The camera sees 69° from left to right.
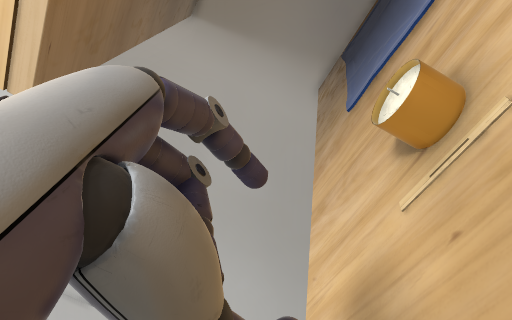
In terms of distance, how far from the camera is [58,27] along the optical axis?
0.39m

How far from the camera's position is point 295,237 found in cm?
120.1

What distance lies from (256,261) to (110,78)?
123.5cm

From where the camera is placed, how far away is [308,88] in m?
0.95

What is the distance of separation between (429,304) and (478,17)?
272 millimetres

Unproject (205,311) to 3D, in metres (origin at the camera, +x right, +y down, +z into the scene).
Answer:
(-0.013, 0.039, 0.096)

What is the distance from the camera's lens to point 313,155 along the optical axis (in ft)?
3.42

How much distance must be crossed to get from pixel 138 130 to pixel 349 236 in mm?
307

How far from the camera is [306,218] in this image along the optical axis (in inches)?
45.48

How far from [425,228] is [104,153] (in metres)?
0.24

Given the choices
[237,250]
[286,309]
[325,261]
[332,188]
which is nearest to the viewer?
[325,261]

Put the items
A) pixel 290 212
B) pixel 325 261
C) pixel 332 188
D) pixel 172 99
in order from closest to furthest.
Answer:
1. pixel 172 99
2. pixel 325 261
3. pixel 332 188
4. pixel 290 212

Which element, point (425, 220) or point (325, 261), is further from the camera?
point (325, 261)

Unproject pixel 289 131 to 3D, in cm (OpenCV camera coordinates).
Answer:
(9.1, -7.8, 101.7)

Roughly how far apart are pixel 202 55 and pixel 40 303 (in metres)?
0.94

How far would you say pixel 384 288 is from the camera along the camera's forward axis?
0.901 feet

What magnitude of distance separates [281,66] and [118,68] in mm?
848

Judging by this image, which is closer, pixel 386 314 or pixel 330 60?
pixel 386 314

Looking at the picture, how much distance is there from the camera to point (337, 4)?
2.758 feet

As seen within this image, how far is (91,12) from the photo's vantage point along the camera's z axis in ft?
1.44

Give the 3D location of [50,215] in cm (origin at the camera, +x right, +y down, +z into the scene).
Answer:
(-3.5, 0.9, 6.4)

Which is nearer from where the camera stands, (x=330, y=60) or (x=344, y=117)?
(x=344, y=117)

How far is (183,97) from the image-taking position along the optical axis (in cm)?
14.9
